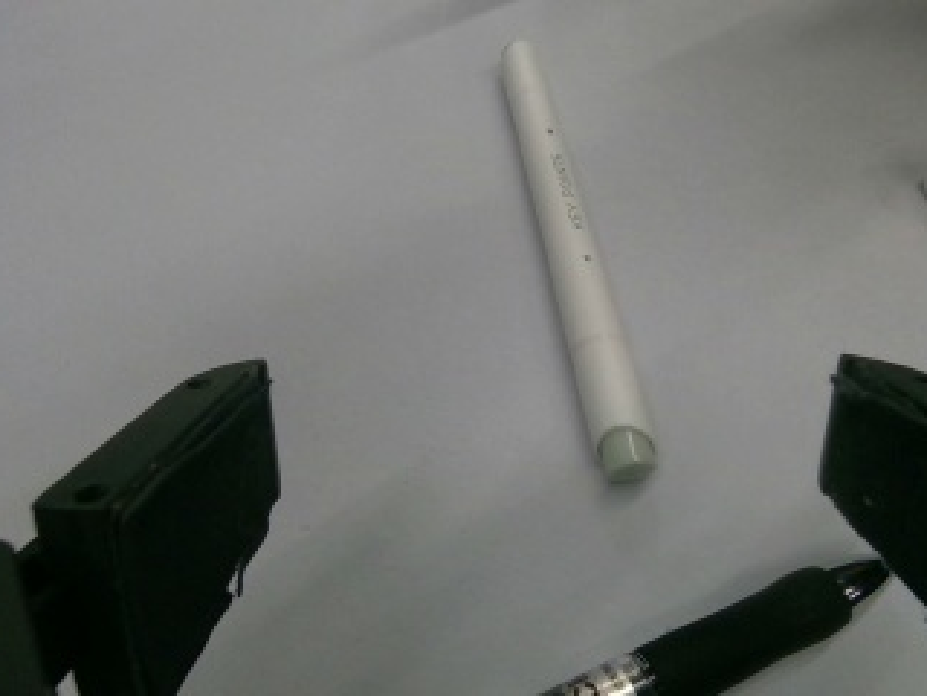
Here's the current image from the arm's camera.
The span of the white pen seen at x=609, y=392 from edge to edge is 0.012 metres.
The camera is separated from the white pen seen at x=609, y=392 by 0.130 metres.
